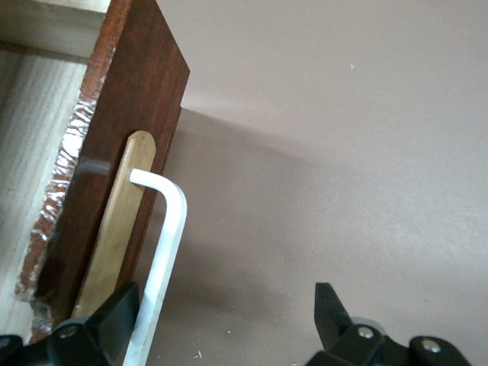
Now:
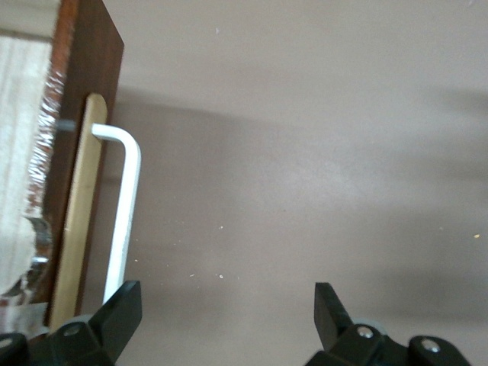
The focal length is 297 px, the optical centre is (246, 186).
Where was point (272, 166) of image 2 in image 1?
[414, 238]
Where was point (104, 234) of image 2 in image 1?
[199, 293]
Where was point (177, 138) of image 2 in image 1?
[295, 189]
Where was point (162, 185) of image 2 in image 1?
[272, 244]
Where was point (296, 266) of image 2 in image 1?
out of view
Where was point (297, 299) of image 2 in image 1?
out of view
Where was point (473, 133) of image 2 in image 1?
out of view
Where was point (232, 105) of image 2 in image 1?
[367, 155]
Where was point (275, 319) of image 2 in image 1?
out of view
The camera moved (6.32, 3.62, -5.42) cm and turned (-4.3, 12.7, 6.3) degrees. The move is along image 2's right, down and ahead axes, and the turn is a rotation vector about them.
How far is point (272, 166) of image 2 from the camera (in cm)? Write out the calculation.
Same point in image 1: (414, 238)
Lens distortion: small
With the camera's turn undone = (414, 238) rotated by (4.3, -12.7, -6.3) degrees = (338, 198)
Parallax in x = 338 − 272 = 66 px
Pixels from centre = 338 − 246 = 92 px
Depth = (focal length × move right − pixels from centre × move ahead) ÷ parallax = (297 × 6.32 − 92 × (-5.42)) ÷ 66 = (1877.04 − (-498.64)) ÷ 66 = 2375.68 ÷ 66 = 36.0 cm
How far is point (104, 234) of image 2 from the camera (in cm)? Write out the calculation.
Same point in image 1: (199, 293)
Lens distortion: small
With the camera's turn undone = (199, 293) rotated by (4.3, -12.7, -6.3) degrees = (142, 282)
Parallax in y = 282 − 234 = 48 px
Pixels from centre = 282 − 186 = 96 px
Depth = (focal length × move down − pixels from centre × move ahead) ÷ parallax = (297 × 3.62 − 96 × (-5.42)) ÷ 48 = (1075.14 − (-520.32)) ÷ 48 = 1595.46 ÷ 48 = 33.2 cm
